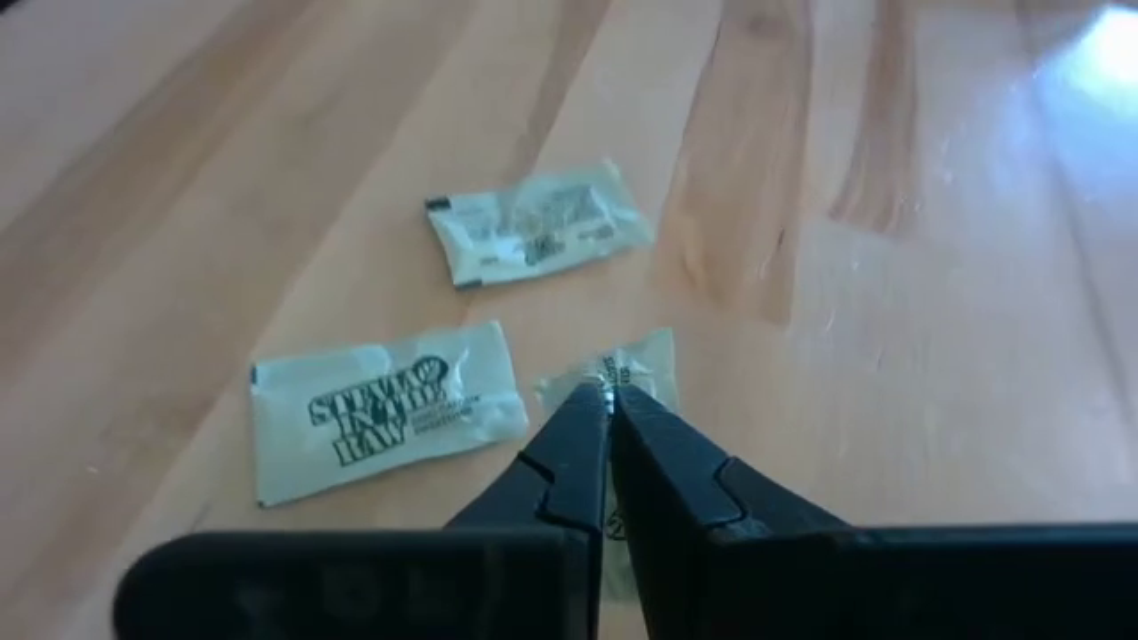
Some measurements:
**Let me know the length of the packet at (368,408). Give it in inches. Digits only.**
2.4

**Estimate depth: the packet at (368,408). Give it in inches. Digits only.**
5.4

